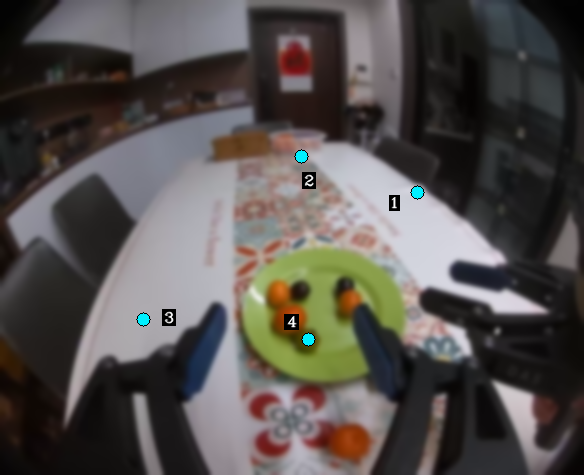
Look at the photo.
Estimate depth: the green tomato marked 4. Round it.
approximately 0.24 m
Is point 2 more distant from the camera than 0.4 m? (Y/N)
Y
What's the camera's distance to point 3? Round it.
approximately 0.29 m
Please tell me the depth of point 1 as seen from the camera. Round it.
approximately 0.60 m
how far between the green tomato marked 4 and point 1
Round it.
approximately 0.59 m
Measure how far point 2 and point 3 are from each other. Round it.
approximately 0.85 m
